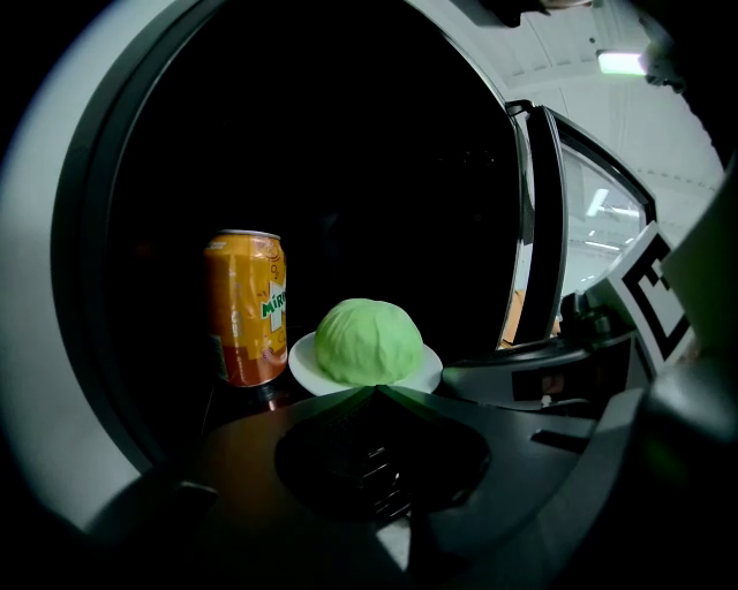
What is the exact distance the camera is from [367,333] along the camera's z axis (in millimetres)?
137

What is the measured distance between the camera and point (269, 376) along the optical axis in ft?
0.40

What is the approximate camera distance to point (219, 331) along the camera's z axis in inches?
3.72

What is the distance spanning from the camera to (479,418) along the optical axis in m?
0.05

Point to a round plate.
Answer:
(300, 364)

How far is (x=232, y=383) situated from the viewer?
0.10 meters

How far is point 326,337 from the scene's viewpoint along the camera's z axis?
139mm

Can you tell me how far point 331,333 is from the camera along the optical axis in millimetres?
139

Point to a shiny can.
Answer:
(245,304)

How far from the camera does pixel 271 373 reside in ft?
0.40
